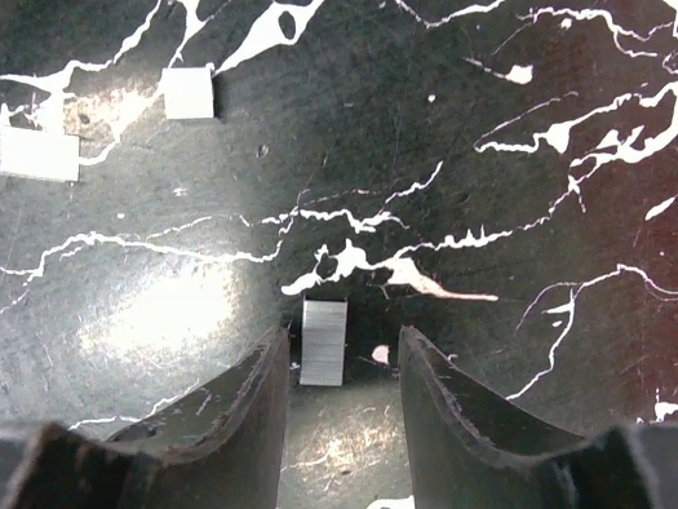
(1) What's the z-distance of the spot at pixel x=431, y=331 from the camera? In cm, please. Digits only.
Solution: 15.3
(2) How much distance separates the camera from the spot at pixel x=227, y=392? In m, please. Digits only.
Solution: 0.093
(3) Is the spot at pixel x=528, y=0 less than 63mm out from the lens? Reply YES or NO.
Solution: NO
